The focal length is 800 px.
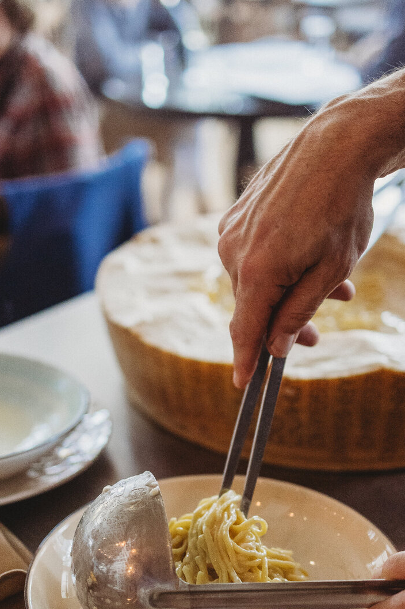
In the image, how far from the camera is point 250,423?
0.82 metres

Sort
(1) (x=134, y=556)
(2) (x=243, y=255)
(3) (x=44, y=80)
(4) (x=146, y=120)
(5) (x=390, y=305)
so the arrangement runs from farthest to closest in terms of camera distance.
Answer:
1. (4) (x=146, y=120)
2. (3) (x=44, y=80)
3. (5) (x=390, y=305)
4. (2) (x=243, y=255)
5. (1) (x=134, y=556)

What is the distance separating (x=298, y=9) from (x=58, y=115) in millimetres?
4349

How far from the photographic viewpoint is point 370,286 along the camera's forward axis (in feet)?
4.04

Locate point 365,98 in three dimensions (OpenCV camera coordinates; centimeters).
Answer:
(14, -18, 73)

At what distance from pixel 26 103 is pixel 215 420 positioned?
1684 millimetres

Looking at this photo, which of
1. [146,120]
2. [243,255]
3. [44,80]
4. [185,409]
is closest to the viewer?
[243,255]

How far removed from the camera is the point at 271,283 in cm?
71

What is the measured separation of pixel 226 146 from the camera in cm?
538

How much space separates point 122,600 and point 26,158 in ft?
6.60

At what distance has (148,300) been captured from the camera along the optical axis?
44.3 inches

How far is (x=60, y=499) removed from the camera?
0.90 m

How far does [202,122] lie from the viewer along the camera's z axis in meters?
5.03

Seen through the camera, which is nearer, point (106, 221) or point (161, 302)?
point (161, 302)

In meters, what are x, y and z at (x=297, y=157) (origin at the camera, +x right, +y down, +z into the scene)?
(0.08, -0.13, 0.72)

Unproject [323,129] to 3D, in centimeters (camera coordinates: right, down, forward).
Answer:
(11, -15, 72)

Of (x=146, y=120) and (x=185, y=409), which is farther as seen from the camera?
(x=146, y=120)

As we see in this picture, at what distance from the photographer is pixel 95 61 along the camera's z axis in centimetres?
402

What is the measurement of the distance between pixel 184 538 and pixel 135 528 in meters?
0.15

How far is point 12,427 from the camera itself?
38.7 inches

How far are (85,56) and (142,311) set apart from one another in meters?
3.25

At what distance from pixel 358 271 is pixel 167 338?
41 centimetres

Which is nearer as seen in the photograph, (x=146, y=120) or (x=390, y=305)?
(x=390, y=305)
